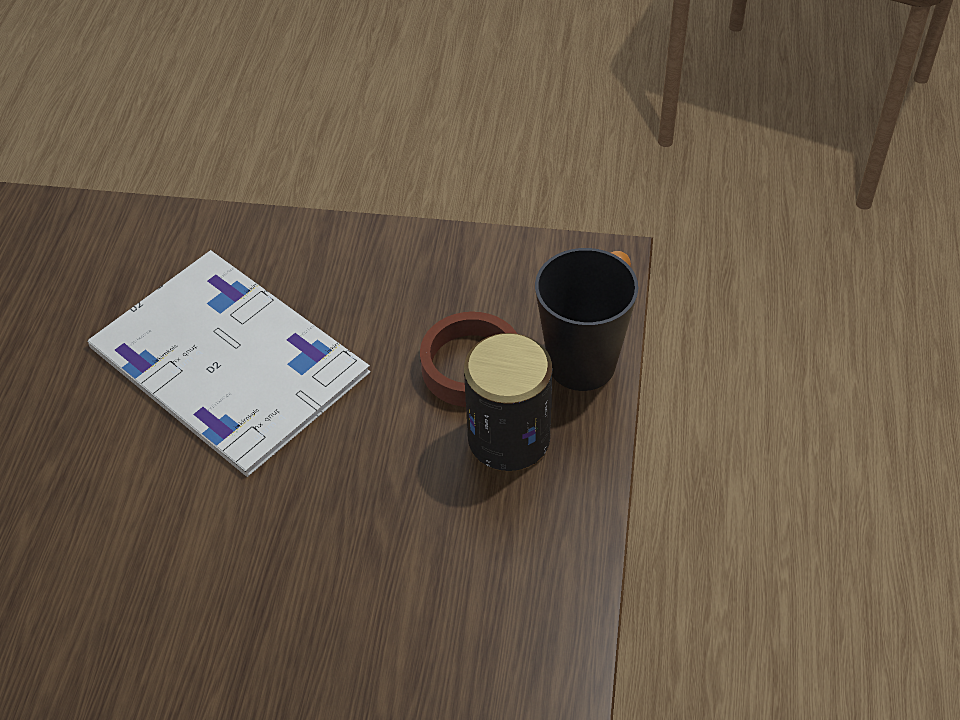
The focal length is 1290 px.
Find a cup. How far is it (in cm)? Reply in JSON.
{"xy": [585, 299], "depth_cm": 119.3}
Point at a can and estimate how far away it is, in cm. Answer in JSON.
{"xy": [508, 401], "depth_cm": 105.6}
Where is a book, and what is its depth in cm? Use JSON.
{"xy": [229, 361], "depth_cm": 121.3}
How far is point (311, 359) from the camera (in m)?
1.212
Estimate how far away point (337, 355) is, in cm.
121.4
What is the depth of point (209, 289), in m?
1.270
